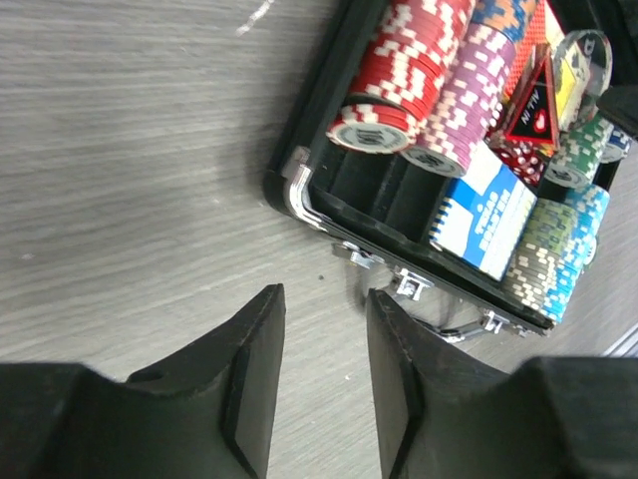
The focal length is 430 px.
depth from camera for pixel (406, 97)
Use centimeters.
The depth is 17.6 cm.
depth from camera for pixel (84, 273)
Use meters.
It's 0.163 m away.
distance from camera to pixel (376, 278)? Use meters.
0.261 m.
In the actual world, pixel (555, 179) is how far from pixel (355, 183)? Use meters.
0.201 m
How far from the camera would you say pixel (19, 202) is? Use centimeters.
Maybe 14.6 cm.
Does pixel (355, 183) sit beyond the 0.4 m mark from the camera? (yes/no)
no
